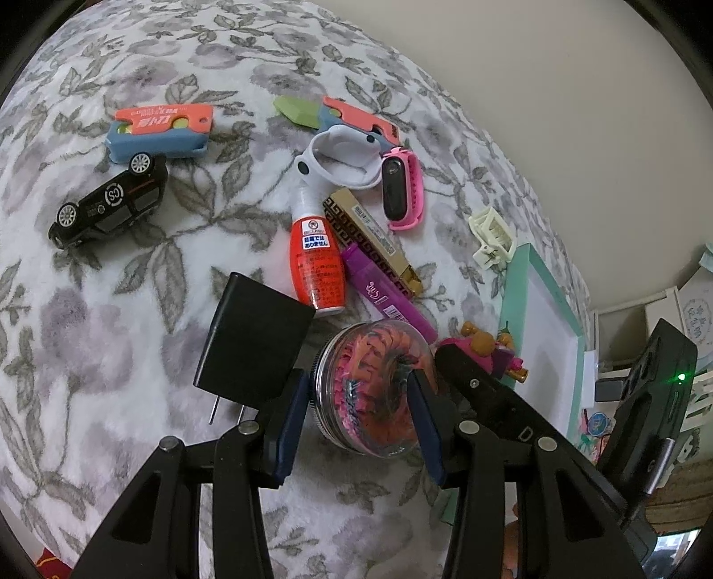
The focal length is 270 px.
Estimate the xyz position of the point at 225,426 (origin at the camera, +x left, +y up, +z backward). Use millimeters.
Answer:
(64, -60, -115)

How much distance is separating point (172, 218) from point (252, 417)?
0.115 m

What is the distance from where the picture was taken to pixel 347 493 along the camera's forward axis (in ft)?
0.450

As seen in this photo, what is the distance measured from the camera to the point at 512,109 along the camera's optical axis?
0.320 m

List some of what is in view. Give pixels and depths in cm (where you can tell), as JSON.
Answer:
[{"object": "round clear jar", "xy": [369, 392]}, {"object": "black charger", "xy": [254, 342], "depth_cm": 10.7}]

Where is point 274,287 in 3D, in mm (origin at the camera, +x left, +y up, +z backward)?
(44, 10, -144)

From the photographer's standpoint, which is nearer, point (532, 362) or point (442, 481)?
point (442, 481)

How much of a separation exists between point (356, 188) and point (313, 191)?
2.9 centimetres

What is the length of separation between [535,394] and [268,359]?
301 millimetres

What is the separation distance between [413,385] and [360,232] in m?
0.093

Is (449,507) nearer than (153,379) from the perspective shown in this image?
No

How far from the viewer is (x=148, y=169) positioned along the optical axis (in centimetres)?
9.0

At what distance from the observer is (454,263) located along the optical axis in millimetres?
224

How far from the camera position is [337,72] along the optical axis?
8.31 inches

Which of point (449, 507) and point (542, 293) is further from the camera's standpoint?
point (542, 293)

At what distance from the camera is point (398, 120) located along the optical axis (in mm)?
238

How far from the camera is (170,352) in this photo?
0.359ft

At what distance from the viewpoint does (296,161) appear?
0.158 meters
